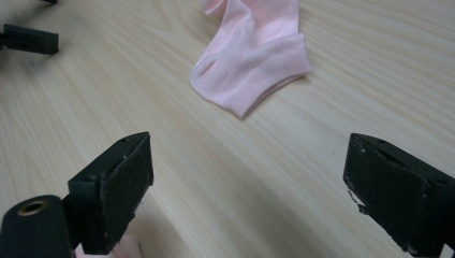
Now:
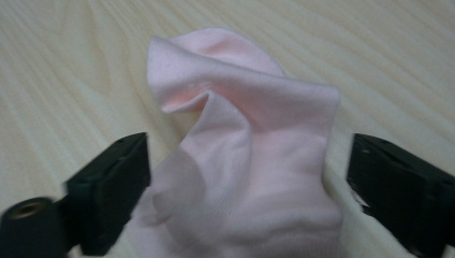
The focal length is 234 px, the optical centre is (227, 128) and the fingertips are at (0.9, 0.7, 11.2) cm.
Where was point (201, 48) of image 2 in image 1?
out of view
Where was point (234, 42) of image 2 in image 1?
out of view
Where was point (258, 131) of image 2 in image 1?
[259, 25]
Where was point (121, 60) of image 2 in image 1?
[175, 13]
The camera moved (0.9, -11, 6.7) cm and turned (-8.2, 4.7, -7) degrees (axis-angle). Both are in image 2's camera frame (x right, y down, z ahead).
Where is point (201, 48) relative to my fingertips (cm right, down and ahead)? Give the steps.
In image 1: out of view, so can't triangulate
Estimated depth ≈ 11.4 cm
Right of the camera = (x - centre x) * depth / focal length = (201 - 227) * 11.4 / 234 = -1.3 cm
Down from the camera = (y - centre y) * depth / focal length = (48 - 128) * 11.4 / 234 = -3.9 cm
Offset = (right, down, depth) - fingertips = (-1.3, -3.9, 11.4) - (0.9, 0.7, 11.2) = (-2.2, -4.6, 0.2) cm
Is that point where the fingertips would close? no
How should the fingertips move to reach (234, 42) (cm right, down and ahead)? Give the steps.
In image 1: out of view, so can't triangulate
Estimated depth ≈ 11.5 cm
Right of the camera = (x - centre x) * depth / focal length = (234 - 227) * 11.5 / 234 = 0.3 cm
Down from the camera = (y - centre y) * depth / focal length = (42 - 128) * 11.5 / 234 = -4.2 cm
Offset = (right, down, depth) - fingertips = (0.3, -4.2, 11.5) - (0.9, 0.7, 11.2) = (-0.6, -4.9, 0.3) cm
Is that point where the fingertips would close? no
